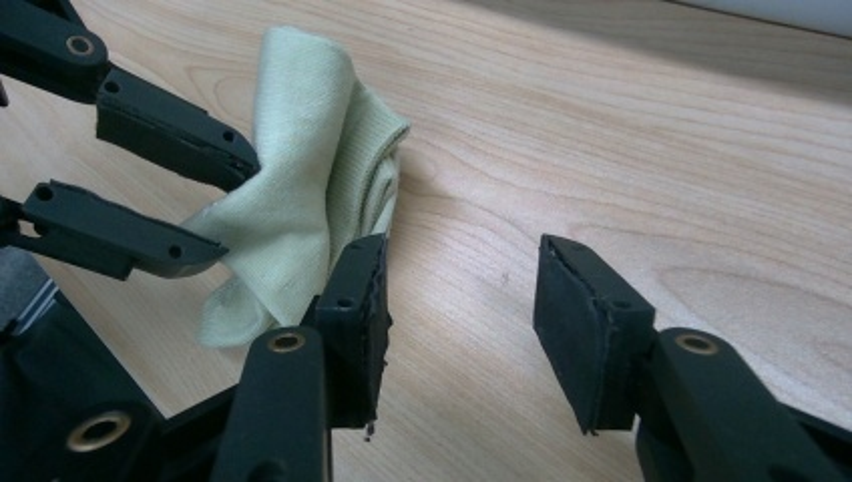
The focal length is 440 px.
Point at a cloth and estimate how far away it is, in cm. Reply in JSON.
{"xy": [318, 199], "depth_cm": 13.4}
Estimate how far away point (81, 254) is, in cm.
10.2
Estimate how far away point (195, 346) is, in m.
0.170
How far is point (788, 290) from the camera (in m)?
0.118
